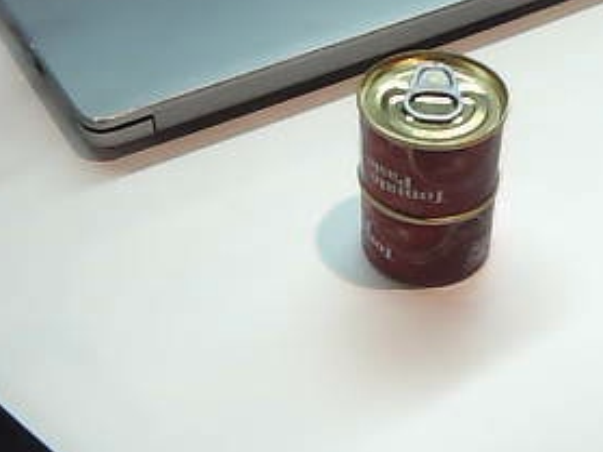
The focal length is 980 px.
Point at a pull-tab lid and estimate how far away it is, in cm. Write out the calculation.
Pixel: (429, 98)
Edges: (359, 100), (506, 100)
Apparent span = 506 - 359 = 147 px
Real span ≈ 5.2 cm
Distance from the camera = focal length · real span / apparent span = 980 · 5.2 / 147 = 34.7 cm
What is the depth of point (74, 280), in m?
0.375
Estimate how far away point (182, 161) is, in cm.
42.6
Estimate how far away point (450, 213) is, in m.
0.356
